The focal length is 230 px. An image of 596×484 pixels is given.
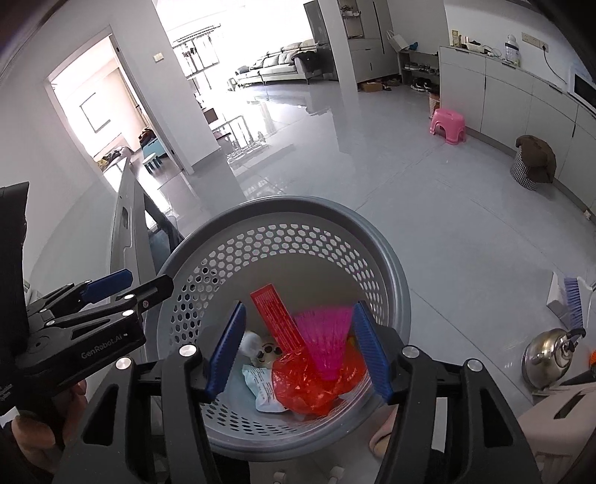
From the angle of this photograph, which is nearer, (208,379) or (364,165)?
(208,379)

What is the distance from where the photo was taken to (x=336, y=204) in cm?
22.9

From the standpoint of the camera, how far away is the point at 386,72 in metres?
2.596

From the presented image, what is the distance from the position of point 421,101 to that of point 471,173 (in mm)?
1670

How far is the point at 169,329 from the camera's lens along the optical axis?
23.1 cm

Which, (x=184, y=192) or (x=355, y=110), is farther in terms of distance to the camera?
(x=355, y=110)

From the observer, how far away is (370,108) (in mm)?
2145

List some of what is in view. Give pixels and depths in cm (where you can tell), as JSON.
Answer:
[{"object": "red box", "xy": [275, 320], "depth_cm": 31.5}, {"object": "steel kettle", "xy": [551, 350]}, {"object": "pink shuttlecock", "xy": [327, 334], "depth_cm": 23.6}, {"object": "red bag", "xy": [310, 387], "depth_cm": 19.5}]

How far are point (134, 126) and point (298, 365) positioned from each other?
20.684 ft

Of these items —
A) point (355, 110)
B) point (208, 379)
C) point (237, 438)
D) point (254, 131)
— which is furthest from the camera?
point (254, 131)

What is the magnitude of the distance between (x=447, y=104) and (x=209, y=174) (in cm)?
237.6

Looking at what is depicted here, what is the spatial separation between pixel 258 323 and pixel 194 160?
229.5 centimetres

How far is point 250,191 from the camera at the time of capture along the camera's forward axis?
1.617 metres

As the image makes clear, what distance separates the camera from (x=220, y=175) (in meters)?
1.915

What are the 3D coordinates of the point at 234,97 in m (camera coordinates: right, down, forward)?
(-1.561, -3.786, 4.425)

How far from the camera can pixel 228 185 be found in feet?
5.796

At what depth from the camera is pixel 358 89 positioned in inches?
103.73

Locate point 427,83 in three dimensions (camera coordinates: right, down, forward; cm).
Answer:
(189.0, -251.0, 225.7)
